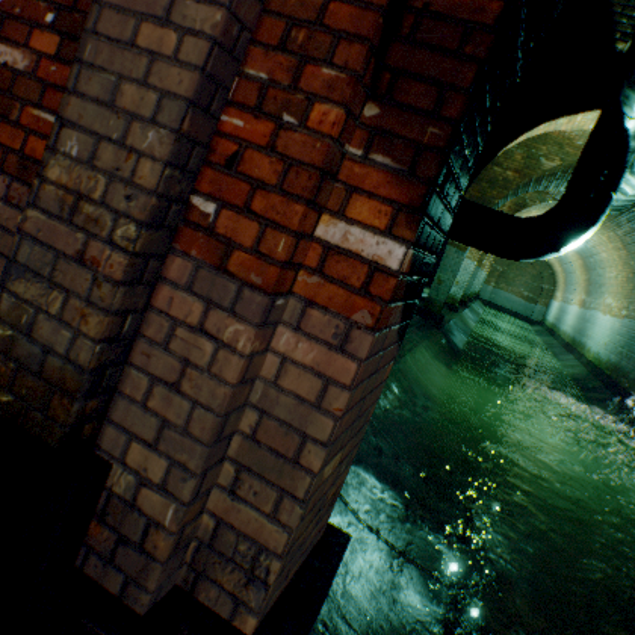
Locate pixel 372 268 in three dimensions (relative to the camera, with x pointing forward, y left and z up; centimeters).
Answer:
(143, -17, 15)

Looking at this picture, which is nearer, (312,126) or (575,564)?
(312,126)

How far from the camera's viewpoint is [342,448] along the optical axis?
69.8 inches

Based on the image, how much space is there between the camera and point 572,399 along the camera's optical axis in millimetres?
10533

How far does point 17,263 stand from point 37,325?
0.21 m

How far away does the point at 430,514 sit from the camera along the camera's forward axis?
12.0 feet

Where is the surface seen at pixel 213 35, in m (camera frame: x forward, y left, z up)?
(1.28, 0.28, 0.78)

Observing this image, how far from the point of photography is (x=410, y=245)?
1384 mm

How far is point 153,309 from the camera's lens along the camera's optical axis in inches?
59.7

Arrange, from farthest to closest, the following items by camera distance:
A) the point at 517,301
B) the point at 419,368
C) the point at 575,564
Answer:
the point at 517,301 > the point at 419,368 > the point at 575,564

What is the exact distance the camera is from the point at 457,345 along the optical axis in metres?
11.0

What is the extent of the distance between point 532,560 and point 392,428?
1478 mm

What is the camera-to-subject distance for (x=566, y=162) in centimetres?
893

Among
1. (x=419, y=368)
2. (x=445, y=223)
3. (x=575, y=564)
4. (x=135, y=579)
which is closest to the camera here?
(x=135, y=579)

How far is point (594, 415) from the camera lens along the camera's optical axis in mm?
9615

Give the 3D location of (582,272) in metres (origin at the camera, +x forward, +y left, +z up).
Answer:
(20.91, -12.08, 2.05)

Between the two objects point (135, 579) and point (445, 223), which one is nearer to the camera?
point (135, 579)

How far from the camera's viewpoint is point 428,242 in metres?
1.65

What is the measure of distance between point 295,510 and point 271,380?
39 centimetres

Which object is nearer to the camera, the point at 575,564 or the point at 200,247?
the point at 200,247

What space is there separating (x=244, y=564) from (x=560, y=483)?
5.22 m

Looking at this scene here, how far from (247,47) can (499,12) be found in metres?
0.75

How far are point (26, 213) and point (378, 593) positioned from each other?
240 cm
